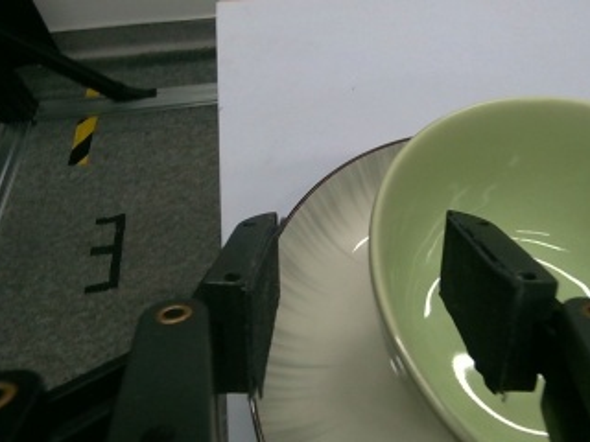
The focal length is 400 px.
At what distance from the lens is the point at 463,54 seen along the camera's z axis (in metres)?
0.262

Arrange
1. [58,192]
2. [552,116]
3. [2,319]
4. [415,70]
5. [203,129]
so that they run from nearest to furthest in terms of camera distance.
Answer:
[552,116] < [415,70] < [2,319] < [58,192] < [203,129]

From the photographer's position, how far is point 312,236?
160 mm

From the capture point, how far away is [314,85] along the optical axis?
0.819ft

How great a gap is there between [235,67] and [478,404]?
233 millimetres

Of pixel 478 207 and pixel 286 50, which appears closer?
pixel 478 207

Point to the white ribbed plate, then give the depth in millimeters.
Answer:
[327,304], 157 millimeters

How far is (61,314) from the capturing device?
84.0 centimetres

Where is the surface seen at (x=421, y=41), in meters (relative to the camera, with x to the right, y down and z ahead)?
(0.088, -0.125, 0.273)

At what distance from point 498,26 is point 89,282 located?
2.877 ft

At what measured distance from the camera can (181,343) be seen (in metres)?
0.062

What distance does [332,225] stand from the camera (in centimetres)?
16.6

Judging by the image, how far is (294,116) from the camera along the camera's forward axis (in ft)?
0.766

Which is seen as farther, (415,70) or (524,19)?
(524,19)

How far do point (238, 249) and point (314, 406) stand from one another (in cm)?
7.6

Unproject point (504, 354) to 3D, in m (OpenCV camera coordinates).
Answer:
(0.039, 0.025, 0.071)

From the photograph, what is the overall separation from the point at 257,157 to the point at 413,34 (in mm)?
156

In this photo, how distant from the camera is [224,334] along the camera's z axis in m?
0.075
